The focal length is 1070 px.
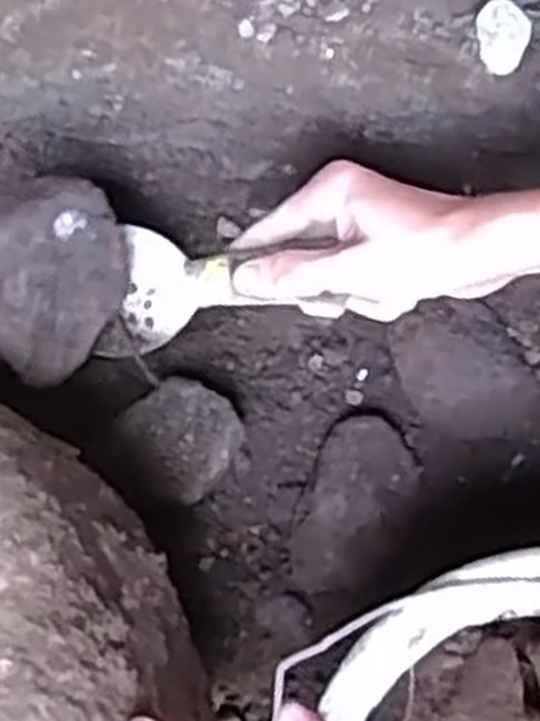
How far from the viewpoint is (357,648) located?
18.93 inches

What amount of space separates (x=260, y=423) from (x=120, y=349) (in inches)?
3.71

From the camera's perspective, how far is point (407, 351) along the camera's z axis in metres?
0.605

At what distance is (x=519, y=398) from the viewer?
2.044 feet

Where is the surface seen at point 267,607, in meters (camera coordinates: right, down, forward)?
(-0.001, 0.140, 0.621)

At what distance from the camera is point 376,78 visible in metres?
0.558

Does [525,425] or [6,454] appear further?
[525,425]

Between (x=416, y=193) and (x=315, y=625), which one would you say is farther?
(x=315, y=625)

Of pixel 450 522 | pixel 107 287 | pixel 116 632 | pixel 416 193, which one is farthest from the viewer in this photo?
pixel 450 522

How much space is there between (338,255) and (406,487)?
0.165 metres

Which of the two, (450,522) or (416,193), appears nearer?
(416,193)

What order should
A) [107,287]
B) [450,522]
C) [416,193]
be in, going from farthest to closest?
1. [450,522]
2. [107,287]
3. [416,193]

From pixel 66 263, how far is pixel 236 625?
0.737 feet

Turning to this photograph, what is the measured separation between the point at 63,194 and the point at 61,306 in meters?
0.060

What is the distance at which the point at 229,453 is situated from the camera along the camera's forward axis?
0.621 metres

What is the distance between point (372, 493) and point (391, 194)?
0.183m

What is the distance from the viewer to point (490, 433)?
25.53 inches

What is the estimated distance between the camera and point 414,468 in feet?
2.051

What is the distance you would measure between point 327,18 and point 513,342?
0.724 feet

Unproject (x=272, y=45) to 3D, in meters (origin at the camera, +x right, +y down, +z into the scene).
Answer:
(0.001, -0.162, 0.547)

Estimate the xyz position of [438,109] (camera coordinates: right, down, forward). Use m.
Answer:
(0.092, -0.137, 0.577)

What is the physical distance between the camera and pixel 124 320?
0.619 m

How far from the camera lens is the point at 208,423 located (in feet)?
2.017
